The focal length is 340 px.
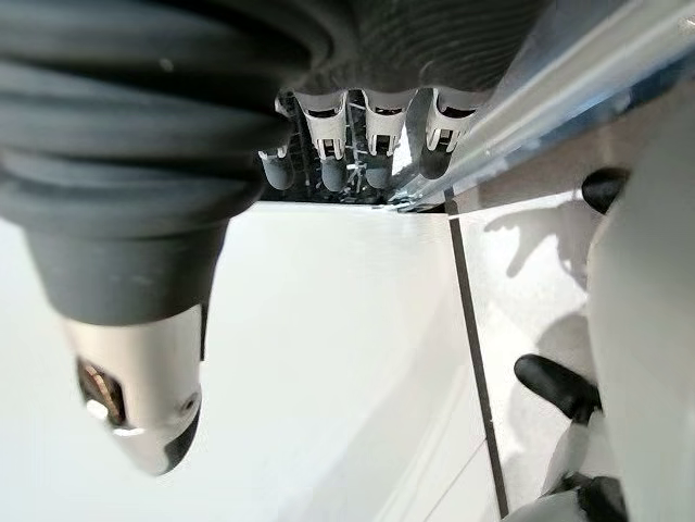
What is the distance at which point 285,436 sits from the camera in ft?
0.98

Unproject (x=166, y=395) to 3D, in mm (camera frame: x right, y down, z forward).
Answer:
(-37, 27, 78)

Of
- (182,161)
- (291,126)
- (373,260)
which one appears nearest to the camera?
(182,161)

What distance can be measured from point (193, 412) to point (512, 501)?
2.622 feet

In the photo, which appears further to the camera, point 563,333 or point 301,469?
point 563,333

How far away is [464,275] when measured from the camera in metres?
0.65

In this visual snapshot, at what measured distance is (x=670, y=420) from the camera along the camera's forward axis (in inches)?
5.20

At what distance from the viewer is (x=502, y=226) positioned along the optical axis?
644mm

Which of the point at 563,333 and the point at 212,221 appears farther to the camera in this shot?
the point at 563,333

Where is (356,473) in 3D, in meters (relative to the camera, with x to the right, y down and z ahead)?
(0.026, 0.204, 0.357)

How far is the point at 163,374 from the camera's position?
2.92 inches

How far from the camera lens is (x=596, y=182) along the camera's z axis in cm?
54.5

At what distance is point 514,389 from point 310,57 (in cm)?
73.1

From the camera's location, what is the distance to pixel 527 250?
2.048ft

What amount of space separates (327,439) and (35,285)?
10.36 inches

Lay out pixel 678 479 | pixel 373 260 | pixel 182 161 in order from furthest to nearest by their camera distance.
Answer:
pixel 373 260 > pixel 678 479 > pixel 182 161

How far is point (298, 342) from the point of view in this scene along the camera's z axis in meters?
0.32

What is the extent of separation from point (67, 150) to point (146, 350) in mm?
38

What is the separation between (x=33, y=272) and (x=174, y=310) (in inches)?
7.46

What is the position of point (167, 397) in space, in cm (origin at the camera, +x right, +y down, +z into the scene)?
(-3.7, 2.8, 7.9)

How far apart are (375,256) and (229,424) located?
26.3 cm

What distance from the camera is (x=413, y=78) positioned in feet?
0.27

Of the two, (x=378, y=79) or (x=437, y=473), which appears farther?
(x=437, y=473)
